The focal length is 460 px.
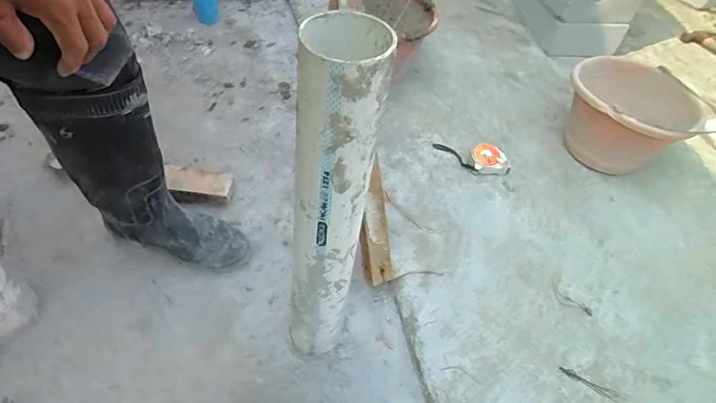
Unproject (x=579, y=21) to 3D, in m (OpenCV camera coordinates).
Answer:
(0.584, -0.474, 1.210)

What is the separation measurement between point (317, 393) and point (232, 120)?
0.652 meters

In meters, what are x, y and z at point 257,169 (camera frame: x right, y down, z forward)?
(-0.206, -0.065, 0.937)

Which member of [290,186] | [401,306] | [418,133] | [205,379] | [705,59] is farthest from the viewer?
[705,59]

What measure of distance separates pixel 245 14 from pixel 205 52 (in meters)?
0.255

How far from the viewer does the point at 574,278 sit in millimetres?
797

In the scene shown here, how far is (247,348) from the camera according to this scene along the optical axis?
69.7 centimetres

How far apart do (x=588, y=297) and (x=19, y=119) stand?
117.0cm

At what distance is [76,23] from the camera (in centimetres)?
39.6

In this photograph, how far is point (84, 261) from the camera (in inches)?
31.01

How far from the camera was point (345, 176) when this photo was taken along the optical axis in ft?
1.355

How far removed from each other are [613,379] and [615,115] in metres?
0.460

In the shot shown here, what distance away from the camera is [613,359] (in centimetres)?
69.7

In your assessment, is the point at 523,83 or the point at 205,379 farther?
the point at 523,83

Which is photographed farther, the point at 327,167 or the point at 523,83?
the point at 523,83

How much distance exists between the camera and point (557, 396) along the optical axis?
0.659 metres

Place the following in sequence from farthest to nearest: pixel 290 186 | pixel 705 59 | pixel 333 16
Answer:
pixel 705 59 > pixel 290 186 > pixel 333 16

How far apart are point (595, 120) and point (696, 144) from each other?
0.294 metres

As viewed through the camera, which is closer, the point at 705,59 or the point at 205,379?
the point at 205,379

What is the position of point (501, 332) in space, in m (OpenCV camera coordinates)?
(0.223, 0.204, 0.714)

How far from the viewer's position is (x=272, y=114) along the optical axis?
3.548 ft

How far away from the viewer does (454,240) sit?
0.842 metres

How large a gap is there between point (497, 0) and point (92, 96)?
1.440 metres
